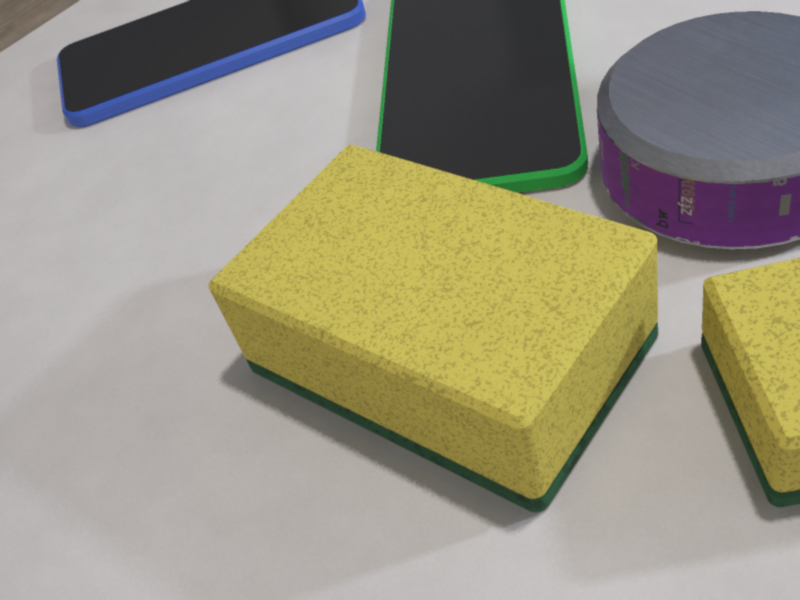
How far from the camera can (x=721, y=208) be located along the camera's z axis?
268 millimetres

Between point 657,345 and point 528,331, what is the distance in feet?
0.192

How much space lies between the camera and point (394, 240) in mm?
258

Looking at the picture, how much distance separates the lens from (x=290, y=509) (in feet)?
0.832

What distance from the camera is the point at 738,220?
0.270 meters

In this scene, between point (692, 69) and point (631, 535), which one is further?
point (692, 69)

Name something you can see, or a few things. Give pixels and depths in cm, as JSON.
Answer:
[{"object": "sponge", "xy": [447, 316], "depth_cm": 23.4}]

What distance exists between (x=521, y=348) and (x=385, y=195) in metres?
0.073

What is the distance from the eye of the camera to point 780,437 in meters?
0.207

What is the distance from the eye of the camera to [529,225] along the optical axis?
0.822 ft

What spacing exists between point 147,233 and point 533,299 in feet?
0.582

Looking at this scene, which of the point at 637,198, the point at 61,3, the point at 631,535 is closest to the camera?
the point at 631,535

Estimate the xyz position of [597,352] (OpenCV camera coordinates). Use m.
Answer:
(0.049, 0.013, 0.229)

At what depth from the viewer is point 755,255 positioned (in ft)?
0.919

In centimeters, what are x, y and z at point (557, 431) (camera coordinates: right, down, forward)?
(3.8, 3.2, 22.5)

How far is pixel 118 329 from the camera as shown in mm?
318

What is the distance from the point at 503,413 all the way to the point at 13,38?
242.5 centimetres

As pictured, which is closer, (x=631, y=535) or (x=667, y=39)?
(x=631, y=535)
